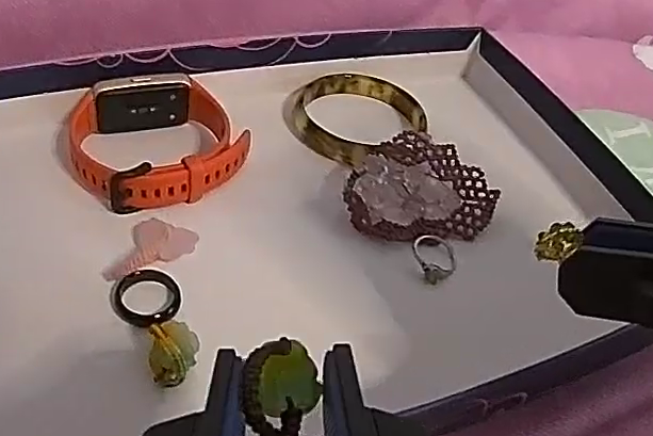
How wide does the orange smartwatch measure, in inches? -> I'd put it at 2.7 inches.
What's the length of the vector from the orange smartwatch at (127, 102) to the pink hair clip at (157, 242), in inches? -> Straight line: 2.8 inches.
So how far away from us is the pink hair clip in this picture, in inches? -> Its depth is about 8.9 inches.
